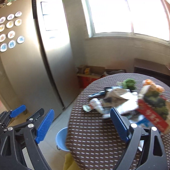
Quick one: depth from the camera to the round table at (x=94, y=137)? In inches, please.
7.3 in.
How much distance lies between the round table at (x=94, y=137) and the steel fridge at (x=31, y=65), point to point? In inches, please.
31.0 in.
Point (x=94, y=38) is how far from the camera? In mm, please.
1166 mm.
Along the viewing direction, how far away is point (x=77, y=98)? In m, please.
0.335 m.
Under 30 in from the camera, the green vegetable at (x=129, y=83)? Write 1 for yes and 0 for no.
1
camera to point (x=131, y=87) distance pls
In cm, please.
31.2 cm.
